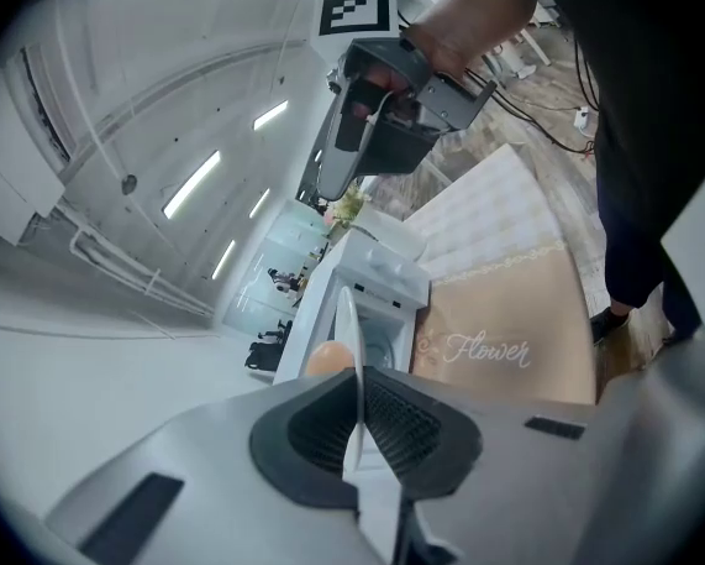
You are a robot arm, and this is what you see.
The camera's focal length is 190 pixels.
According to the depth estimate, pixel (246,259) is 492 centimetres from the camera.
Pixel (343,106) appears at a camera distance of 12 centimetres.
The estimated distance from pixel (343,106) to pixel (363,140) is 3 centimetres.
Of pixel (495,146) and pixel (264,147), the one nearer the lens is pixel (495,146).
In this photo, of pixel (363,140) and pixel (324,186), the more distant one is pixel (324,186).
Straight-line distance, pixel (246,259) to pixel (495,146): 576 centimetres.
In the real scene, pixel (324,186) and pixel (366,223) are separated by 35 centimetres, point to point.
